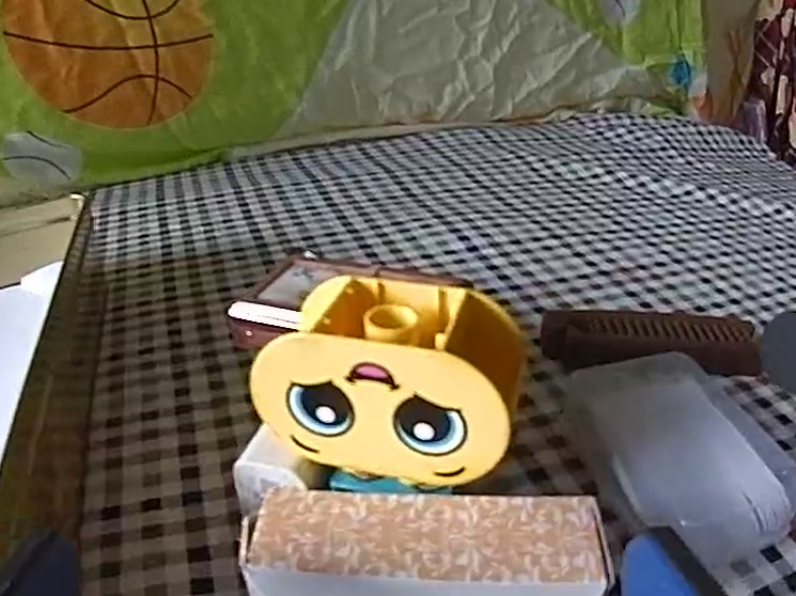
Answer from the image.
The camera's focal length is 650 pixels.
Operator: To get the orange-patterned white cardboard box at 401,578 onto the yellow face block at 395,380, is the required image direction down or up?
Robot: up
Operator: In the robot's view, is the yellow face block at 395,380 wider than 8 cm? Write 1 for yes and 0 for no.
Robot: 0
